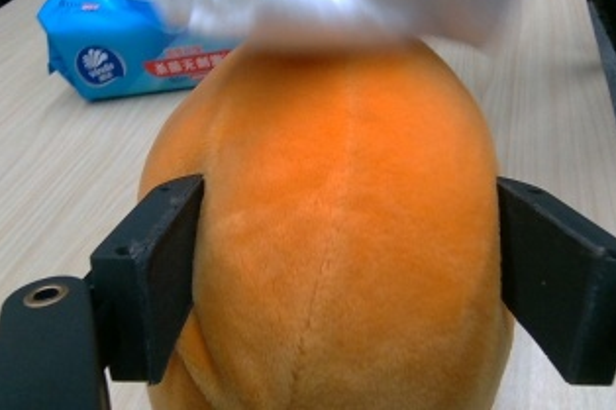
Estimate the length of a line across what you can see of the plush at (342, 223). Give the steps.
Real span ≈ 5.8 cm
Endpoints: (199, 223), (497, 223)
Span in the image = 497 − 199 = 298 px
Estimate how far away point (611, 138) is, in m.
0.213
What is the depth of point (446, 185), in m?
0.077
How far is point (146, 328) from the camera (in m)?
0.066
